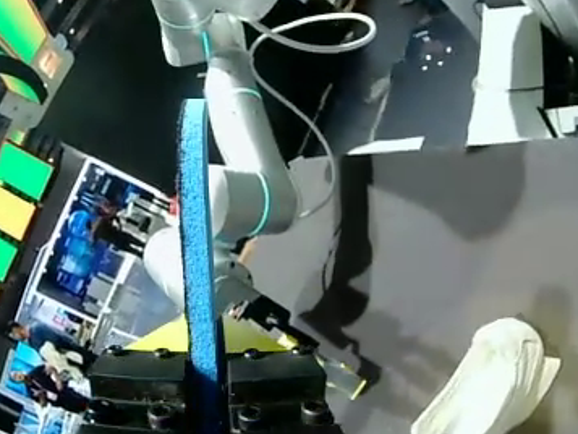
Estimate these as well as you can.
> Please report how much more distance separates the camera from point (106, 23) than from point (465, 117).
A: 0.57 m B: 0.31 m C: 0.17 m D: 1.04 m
B
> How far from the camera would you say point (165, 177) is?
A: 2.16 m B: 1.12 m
A
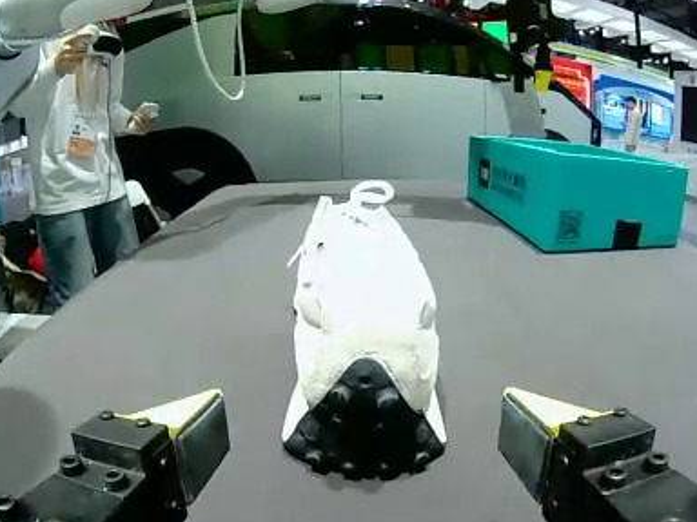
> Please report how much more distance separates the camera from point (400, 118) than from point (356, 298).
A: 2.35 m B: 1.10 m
A
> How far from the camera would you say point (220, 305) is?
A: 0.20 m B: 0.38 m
B
